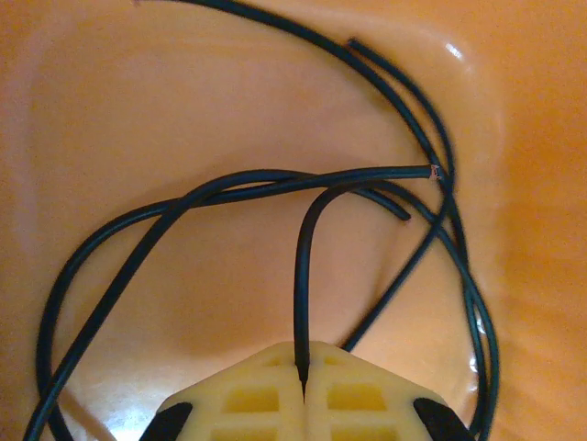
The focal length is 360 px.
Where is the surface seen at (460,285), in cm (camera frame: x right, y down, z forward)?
(5.7, 2.2, 12.2)

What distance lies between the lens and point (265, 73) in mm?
94

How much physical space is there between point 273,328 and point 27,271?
0.06 m

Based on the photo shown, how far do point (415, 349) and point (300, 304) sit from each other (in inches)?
2.46

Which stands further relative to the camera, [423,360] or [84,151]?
[423,360]

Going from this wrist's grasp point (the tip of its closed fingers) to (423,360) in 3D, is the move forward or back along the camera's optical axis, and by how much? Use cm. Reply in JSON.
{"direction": "forward", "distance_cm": 2.9}

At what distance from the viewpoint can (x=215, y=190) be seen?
0.302ft

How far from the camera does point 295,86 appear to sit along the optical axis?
0.10m

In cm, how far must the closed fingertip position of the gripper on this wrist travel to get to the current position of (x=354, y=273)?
3.1

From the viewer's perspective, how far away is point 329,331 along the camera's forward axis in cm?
11.0

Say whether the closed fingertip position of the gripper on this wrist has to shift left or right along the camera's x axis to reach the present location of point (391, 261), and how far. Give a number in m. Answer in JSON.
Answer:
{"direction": "right", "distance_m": 0.028}

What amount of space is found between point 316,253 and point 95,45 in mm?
76

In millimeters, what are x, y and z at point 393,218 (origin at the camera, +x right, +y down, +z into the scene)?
(31, -1, 112)

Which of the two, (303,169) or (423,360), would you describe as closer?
(303,169)

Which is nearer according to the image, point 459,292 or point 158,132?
point 158,132

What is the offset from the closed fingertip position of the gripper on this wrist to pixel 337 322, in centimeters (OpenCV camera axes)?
(1.1, -0.5, 1.8)

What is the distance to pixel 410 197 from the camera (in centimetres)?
11.0

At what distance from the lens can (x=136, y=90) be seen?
85mm

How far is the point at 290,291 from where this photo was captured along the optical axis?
0.10 m

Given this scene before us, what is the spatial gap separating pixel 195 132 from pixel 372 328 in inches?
3.14

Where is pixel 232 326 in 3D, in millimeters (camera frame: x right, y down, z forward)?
(-18, 30, 101)

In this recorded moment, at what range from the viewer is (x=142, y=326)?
93 millimetres

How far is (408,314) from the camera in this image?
118 millimetres

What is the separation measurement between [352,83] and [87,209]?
0.08 metres

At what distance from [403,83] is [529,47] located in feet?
0.11
